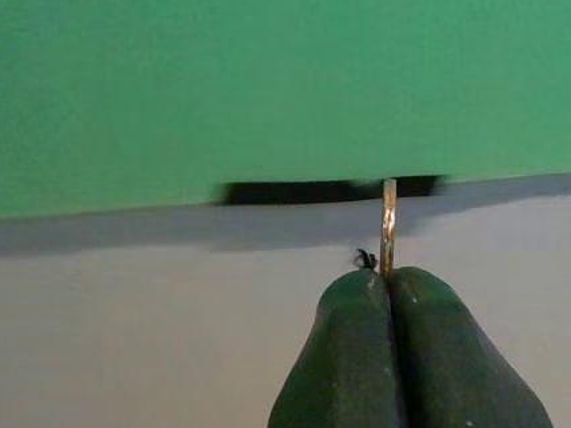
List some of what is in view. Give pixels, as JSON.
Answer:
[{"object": "thin metal key", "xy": [388, 222]}]

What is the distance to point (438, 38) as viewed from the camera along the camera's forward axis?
1.125 feet

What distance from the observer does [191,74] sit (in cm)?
33.2

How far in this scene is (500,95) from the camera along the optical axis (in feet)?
1.212

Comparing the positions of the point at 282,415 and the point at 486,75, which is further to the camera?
the point at 486,75

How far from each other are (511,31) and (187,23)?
20.7cm

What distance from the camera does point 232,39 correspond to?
0.326m

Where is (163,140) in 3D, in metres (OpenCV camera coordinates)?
(-0.075, -0.046, 0.351)

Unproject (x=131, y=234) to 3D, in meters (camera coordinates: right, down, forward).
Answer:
(-0.105, 0.014, 0.389)

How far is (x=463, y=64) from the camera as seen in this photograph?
35.4cm

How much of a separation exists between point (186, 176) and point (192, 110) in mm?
46

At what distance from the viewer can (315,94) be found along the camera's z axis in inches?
13.74

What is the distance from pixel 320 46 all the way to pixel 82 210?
18.6cm

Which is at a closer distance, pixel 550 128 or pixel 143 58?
pixel 143 58

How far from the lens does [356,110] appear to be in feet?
1.175

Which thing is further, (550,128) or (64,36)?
(550,128)

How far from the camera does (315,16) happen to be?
12.83 inches

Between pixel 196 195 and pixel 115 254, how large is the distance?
7.5 cm
